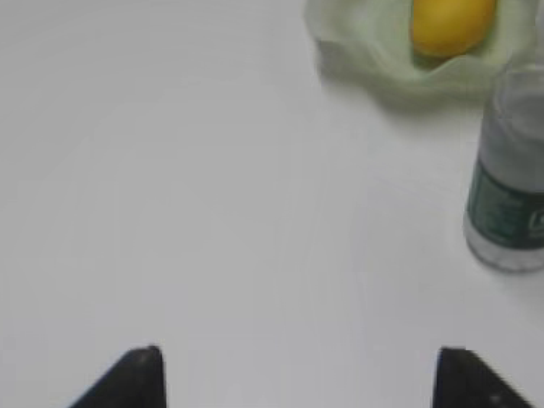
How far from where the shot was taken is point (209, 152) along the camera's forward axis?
490 millimetres

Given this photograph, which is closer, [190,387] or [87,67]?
[190,387]

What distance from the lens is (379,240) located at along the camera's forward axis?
17.03 inches

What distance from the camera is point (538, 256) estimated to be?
39.5cm

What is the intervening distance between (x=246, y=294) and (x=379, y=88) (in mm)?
189

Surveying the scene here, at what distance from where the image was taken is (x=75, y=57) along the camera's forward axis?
1.854ft

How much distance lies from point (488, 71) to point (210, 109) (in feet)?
0.633

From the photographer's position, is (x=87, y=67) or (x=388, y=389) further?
(x=87, y=67)

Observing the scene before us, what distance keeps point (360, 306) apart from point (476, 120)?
164 mm

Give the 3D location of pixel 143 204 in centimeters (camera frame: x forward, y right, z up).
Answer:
(46.8, -8.4, 0.0)

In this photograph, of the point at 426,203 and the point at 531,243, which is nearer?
the point at 531,243

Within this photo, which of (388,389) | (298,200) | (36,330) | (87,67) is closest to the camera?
(388,389)

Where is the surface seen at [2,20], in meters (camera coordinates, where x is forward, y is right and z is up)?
(0.602, -0.225, 0.153)

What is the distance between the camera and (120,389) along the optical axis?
0.328 feet

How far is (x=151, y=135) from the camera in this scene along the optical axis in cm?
50.5

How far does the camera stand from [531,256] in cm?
39.4

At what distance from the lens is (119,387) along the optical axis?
10.1 cm

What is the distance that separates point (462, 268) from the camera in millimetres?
415

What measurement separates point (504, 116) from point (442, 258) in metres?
0.113

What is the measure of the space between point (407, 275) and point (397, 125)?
0.121 m

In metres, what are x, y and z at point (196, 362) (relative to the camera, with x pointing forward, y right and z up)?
(0.396, -0.042, -0.088)

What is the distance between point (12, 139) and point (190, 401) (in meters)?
0.247

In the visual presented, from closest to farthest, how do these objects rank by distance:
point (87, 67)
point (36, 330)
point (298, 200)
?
point (36, 330)
point (298, 200)
point (87, 67)
